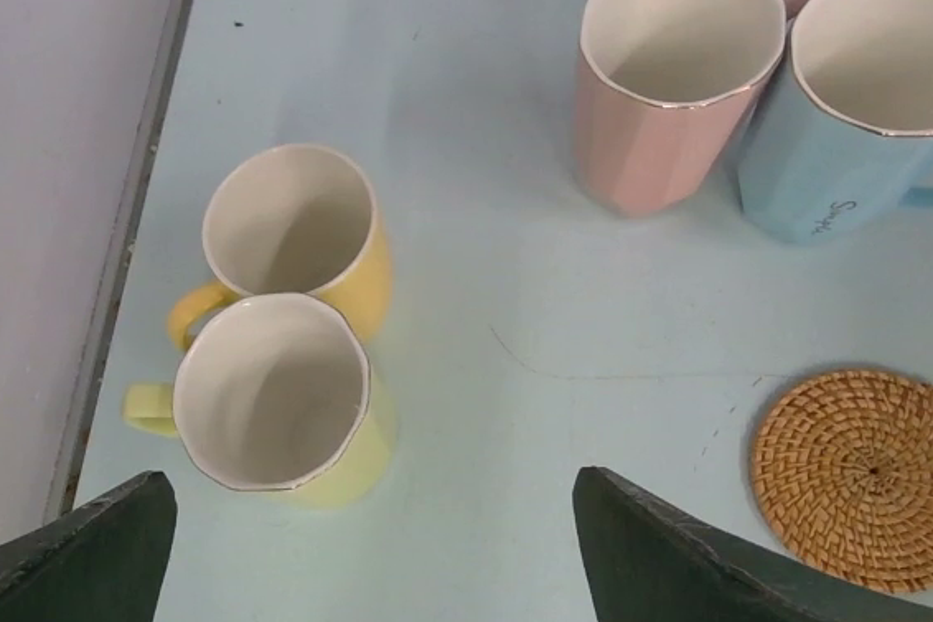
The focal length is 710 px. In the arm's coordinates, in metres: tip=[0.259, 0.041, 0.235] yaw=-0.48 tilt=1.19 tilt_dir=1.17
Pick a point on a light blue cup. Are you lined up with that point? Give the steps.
Light blue cup: at (899, 73)
Spot straight below the gripper: (458, 567)
Offset right in the picture ≈ 0.206 m
Offset up in the picture ≈ 0.198 m
Picture right, in the arm's axes = (cos(yaw), sin(yaw)) = (cos(-0.48), sin(-0.48)) = (0.887, -0.462)
Picture up, in the arm's axes = (-sin(yaw), cos(yaw)) = (0.462, 0.887)
Move = offset right × picture right + offset up × picture up = 0.206 × (0.887, -0.462) + 0.198 × (0.462, 0.887) = (0.274, 0.080) m
Goal = tip + move = (0.259, 0.041) + (0.274, 0.080) = (0.533, 0.121) m
Distance to move = √(0.274² + 0.080²) = 0.285 m
Lined up (within 0.02 m)? 0.285 ≥ 0.02, so no
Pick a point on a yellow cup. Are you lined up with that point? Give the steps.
Yellow cup: at (292, 220)
Spot straight below the gripper: (458, 567)
Offset right in the picture ≈ -0.071 m
Offset up in the picture ≈ 0.164 m
Picture right, in the arm's axes = (cos(yaw), sin(yaw)) = (cos(-0.48), sin(-0.48)) = (0.887, -0.462)
Picture up, in the arm's axes = (-sin(yaw), cos(yaw)) = (0.462, 0.887)
Move = offset right × picture right + offset up × picture up = -0.071 × (0.887, -0.462) + 0.164 × (0.462, 0.887) = (0.013, 0.178) m
Goal = tip + move = (0.259, 0.041) + (0.013, 0.178) = (0.272, 0.219) m
Distance to move = √(0.013² + 0.178²) = 0.178 m
Lined up (within 0.02 m)? 0.178 ≥ 0.02, so no
